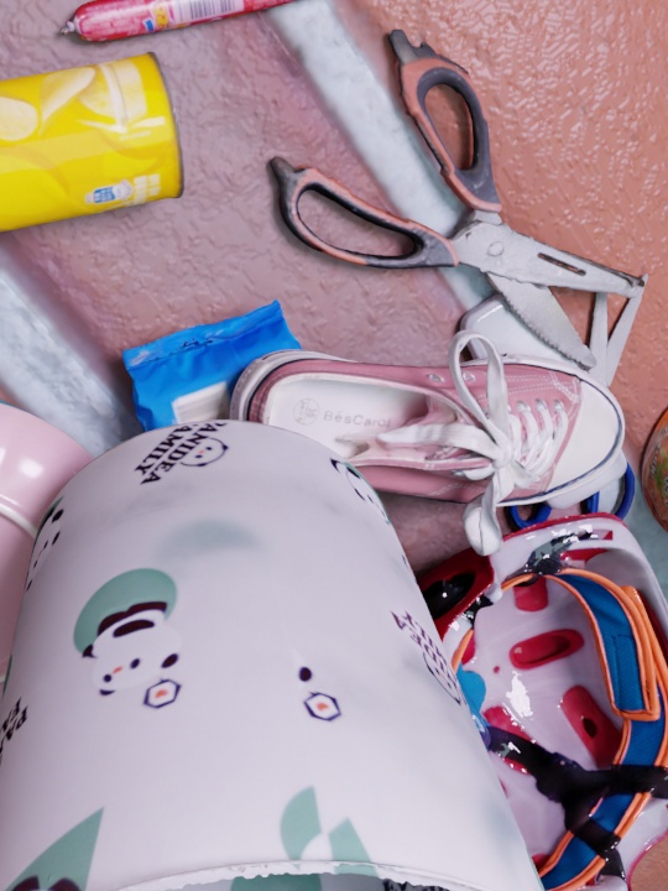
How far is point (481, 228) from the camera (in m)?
0.609
